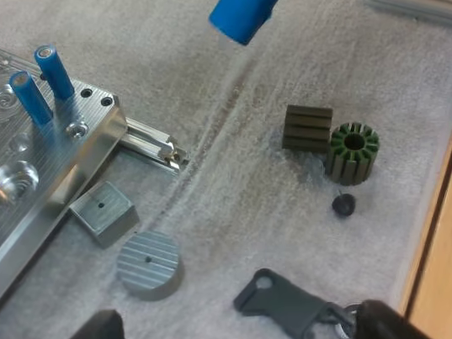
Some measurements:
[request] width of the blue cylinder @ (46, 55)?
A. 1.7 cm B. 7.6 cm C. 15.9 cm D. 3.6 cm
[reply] A
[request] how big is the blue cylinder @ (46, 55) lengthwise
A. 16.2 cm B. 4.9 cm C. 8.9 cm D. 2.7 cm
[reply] B
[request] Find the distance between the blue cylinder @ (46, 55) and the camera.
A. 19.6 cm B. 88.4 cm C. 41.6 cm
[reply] C
